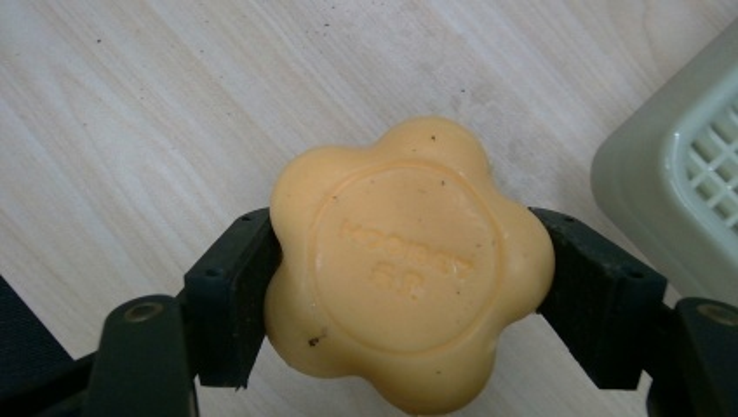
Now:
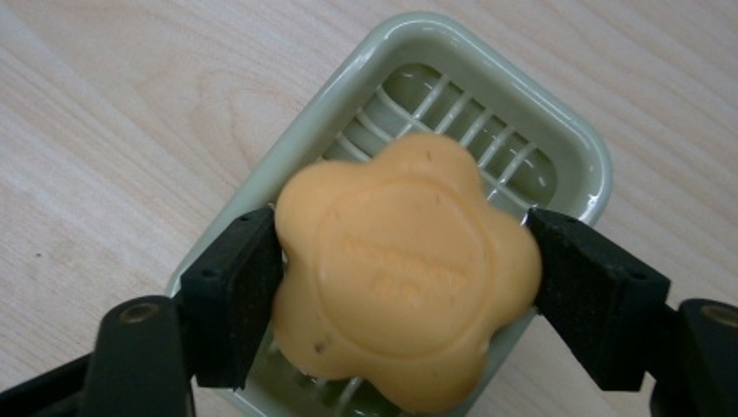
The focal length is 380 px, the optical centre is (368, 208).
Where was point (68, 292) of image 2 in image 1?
[481, 128]
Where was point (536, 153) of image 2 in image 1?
out of view
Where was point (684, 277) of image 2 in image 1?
out of view
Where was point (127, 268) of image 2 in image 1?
[533, 119]
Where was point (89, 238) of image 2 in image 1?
[506, 86]
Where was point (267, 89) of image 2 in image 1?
out of view
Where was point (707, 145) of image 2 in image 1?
out of view
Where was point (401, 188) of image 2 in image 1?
moved
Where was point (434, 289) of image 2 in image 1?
moved
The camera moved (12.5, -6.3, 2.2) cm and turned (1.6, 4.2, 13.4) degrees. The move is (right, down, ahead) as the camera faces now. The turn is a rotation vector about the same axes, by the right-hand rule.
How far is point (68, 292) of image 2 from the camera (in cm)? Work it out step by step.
In image 1: (481, 128)
Lens distortion: small
Without the rotation = (481, 128) rotated by (-1.6, -4.2, -13.4) degrees = (431, 120)
Parallax in x = 431 - 68 = 363 px
Pixels from centre = 431 - 368 = 63 px
Depth = (focal length × move right - pixels from centre × move ahead) / parallax = (380 × 12.5 - 63 × 2.2) / 363 = (4750 - 138.6) / 363 = 4611.4 / 363 = 12.7 cm
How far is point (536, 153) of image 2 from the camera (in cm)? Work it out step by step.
In image 1: out of view, so can't triangulate
Depth by eye ≈ 12.4 cm
